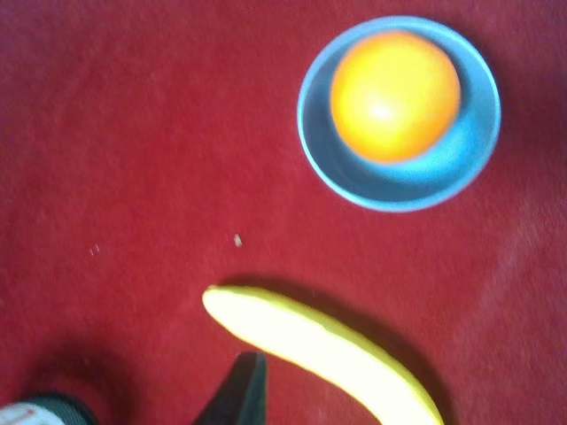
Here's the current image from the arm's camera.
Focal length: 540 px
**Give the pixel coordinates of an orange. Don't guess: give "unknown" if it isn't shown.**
395,96

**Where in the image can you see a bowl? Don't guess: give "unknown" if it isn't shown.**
390,189

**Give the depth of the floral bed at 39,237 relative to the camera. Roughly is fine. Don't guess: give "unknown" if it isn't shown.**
unknown

